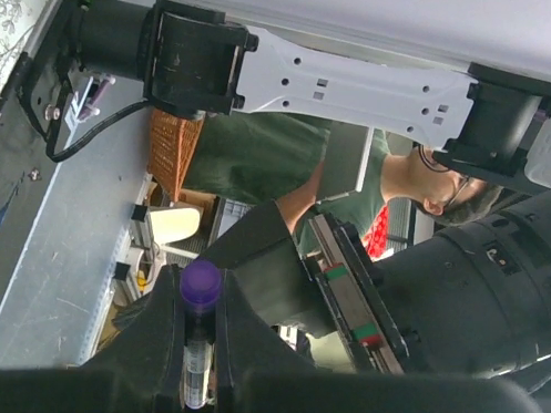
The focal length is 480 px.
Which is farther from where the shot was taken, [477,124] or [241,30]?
[477,124]

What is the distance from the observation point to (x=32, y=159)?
0.373m

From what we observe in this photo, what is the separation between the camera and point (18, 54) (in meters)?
0.317

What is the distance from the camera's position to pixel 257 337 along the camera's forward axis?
0.285ft

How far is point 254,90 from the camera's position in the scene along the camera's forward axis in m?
0.389

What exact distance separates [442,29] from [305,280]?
648mm

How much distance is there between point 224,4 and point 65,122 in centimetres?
40.6

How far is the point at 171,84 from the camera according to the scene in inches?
14.70

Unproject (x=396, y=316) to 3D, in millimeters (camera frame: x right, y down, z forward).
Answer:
(42, 39, 177)

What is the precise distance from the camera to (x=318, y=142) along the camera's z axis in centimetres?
127.1

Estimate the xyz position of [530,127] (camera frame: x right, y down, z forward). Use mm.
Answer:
(214, -67, 437)

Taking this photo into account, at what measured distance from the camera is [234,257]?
0.590 feet

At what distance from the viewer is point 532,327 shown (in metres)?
0.177

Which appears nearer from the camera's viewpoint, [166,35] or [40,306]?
[166,35]

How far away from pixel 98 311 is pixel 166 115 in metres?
0.340

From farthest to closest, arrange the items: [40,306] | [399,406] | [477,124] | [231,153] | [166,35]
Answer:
1. [231,153]
2. [40,306]
3. [477,124]
4. [166,35]
5. [399,406]

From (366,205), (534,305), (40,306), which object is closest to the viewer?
(534,305)

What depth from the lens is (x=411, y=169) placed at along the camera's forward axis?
115.8cm

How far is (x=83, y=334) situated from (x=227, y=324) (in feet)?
2.194

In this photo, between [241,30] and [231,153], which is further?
[231,153]

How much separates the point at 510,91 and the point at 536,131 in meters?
0.045

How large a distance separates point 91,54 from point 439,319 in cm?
33.9

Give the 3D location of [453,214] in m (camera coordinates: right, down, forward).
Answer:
(0.433, 0.019, 1.243)
